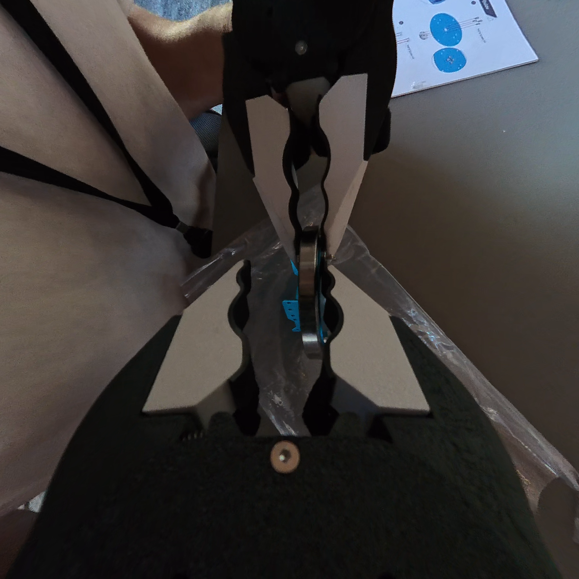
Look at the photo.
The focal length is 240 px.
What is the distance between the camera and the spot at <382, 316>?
Close to 9.2 cm.
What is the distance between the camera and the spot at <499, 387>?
Close to 19.5 cm.
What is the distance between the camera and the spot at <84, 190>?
Close to 15.0 cm.
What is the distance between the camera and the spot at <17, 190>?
Close to 12.3 cm.
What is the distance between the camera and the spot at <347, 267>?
Close to 23.0 cm.
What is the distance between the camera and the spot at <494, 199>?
Close to 23.1 cm.
